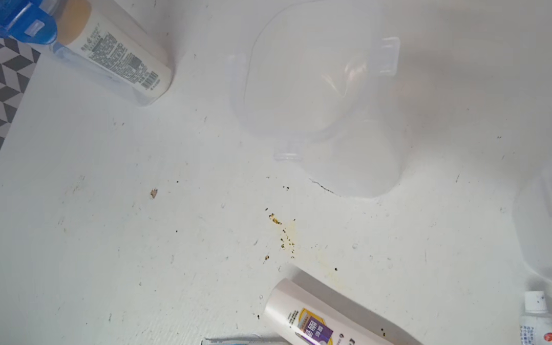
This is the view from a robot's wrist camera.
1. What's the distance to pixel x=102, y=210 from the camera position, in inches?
It's 16.1 inches away.
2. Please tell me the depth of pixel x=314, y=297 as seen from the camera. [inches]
About 10.3 inches.
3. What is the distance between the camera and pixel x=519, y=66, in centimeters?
It's roughly 26.0 centimeters from the lens.
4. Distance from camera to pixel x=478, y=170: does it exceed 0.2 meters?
yes
